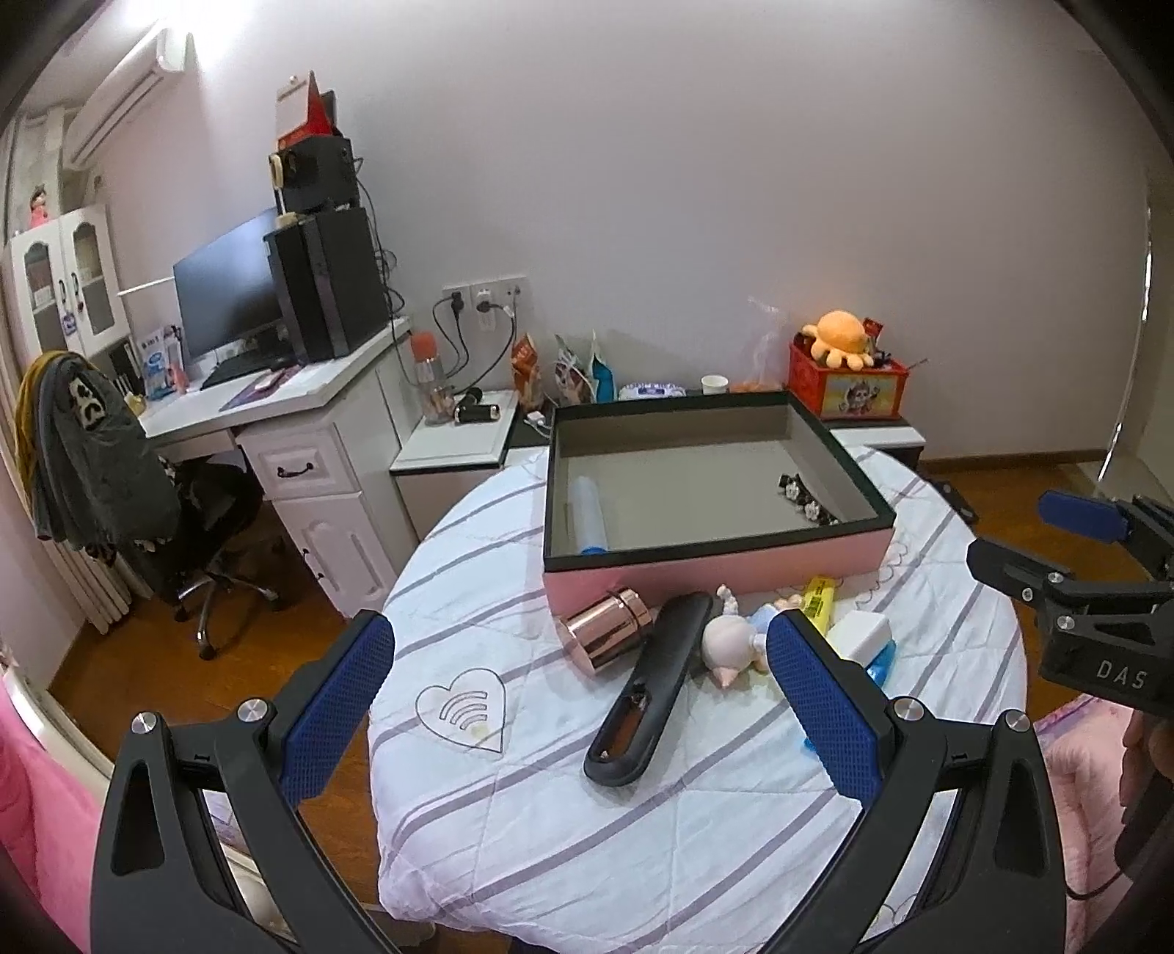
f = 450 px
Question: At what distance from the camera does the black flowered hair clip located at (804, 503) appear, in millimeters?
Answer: 383 mm

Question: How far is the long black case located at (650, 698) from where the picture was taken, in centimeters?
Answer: 24 cm

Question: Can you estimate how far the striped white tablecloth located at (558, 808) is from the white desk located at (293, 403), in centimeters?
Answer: 90 cm

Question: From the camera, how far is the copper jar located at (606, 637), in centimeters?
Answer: 27 cm

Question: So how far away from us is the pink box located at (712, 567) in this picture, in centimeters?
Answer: 31 cm

